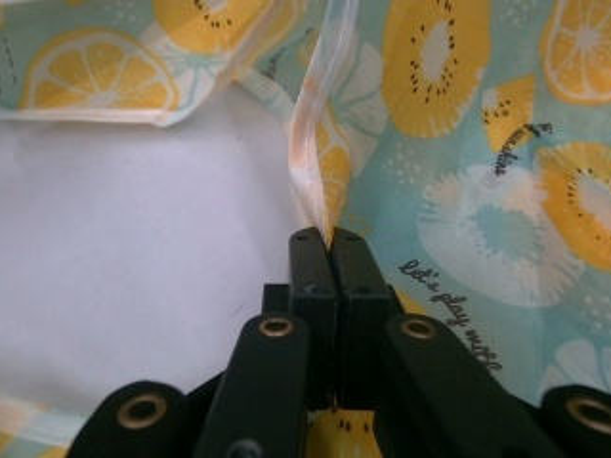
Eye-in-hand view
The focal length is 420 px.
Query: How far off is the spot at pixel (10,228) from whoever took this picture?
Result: roughly 10.5 cm
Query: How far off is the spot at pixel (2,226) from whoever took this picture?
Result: roughly 10.5 cm
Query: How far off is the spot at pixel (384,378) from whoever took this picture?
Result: roughly 7.1 cm
